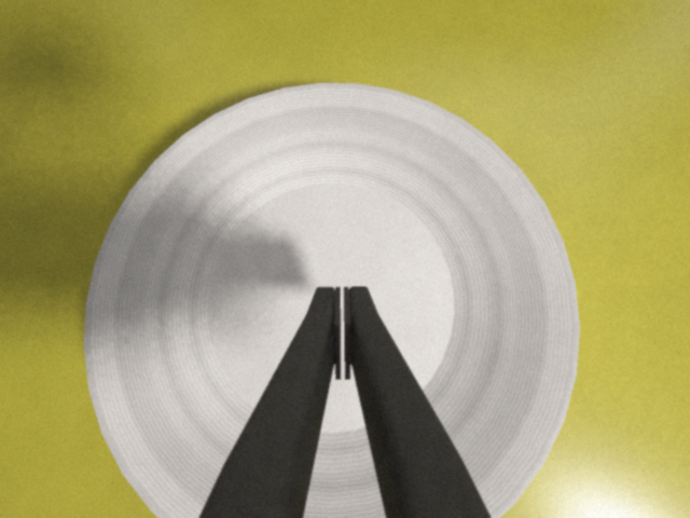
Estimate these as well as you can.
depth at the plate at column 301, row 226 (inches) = 7
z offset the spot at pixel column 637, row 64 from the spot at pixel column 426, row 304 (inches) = 1
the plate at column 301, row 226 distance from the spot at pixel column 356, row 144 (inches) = 2
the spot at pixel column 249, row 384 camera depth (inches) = 6
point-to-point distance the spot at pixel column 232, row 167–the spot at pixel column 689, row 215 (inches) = 10
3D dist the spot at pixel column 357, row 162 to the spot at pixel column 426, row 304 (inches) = 3
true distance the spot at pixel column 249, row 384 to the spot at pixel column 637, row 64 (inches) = 11
